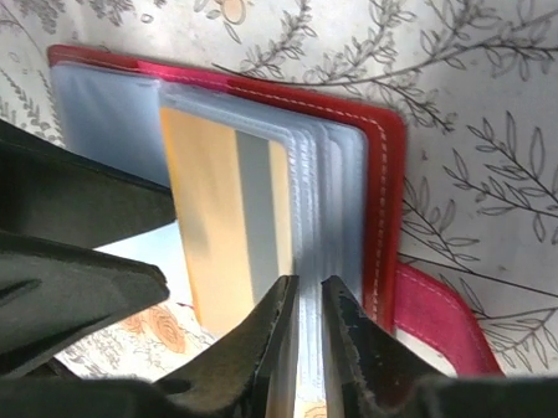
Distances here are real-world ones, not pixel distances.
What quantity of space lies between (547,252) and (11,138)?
6.56 inches

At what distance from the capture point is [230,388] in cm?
7.4

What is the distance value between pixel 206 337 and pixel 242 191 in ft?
0.35

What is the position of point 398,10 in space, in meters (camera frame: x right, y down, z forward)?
(0.026, -0.042, 0.114)

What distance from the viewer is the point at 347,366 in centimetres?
8.3

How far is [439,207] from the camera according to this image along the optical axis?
0.13m

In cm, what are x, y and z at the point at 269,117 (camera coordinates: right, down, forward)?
(-0.2, -2.4, 14.0)

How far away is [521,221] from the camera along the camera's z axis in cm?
11.3

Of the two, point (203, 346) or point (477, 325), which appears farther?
point (203, 346)

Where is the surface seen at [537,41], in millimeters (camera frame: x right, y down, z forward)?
(48, -31, 97)

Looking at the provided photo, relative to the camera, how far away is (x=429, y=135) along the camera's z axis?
121 mm

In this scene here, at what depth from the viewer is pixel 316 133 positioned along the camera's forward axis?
12.9cm

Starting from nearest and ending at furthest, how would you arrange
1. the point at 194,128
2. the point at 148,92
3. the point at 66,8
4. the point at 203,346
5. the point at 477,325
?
the point at 477,325, the point at 194,128, the point at 148,92, the point at 66,8, the point at 203,346

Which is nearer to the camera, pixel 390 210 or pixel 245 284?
pixel 390 210

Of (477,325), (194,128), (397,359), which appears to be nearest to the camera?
(397,359)

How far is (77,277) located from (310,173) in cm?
7.7

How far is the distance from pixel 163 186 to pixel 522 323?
0.418ft

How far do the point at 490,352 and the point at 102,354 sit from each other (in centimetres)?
27.4

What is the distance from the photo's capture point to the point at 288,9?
0.14 m

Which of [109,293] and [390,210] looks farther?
[109,293]

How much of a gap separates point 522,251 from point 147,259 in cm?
16.3

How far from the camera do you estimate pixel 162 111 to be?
16.6 cm

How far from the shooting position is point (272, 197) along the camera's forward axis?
14.3 cm
